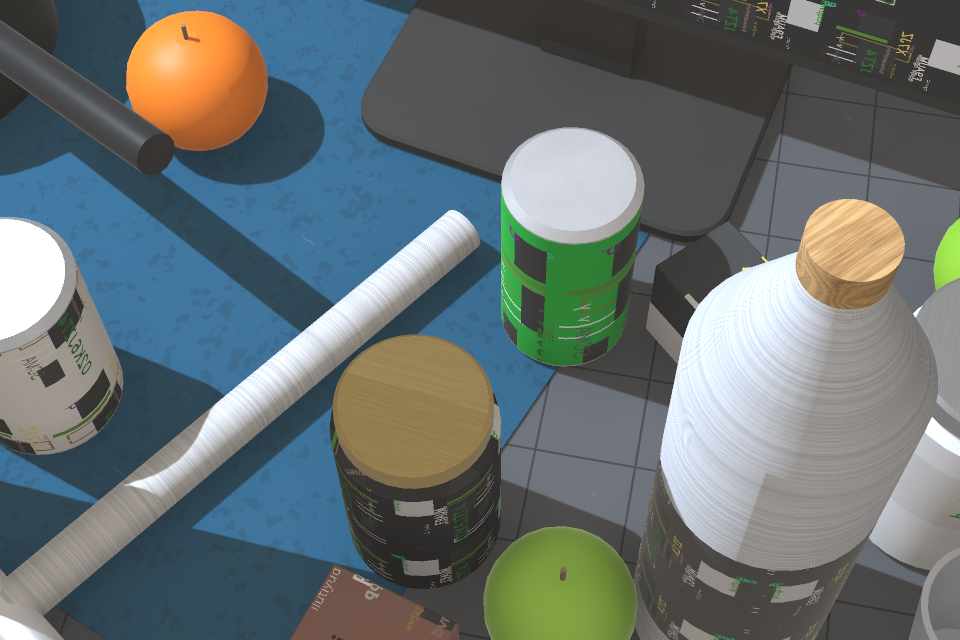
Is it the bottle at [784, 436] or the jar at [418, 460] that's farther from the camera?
the jar
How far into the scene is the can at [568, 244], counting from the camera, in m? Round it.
about 0.69 m
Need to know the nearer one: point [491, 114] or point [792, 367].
point [792, 367]
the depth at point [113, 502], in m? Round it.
about 0.73 m
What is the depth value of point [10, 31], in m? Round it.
about 0.78 m
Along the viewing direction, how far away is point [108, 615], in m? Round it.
about 0.73 m
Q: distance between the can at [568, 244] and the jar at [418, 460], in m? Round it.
about 0.13 m
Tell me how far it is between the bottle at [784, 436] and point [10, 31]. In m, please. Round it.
about 0.48 m
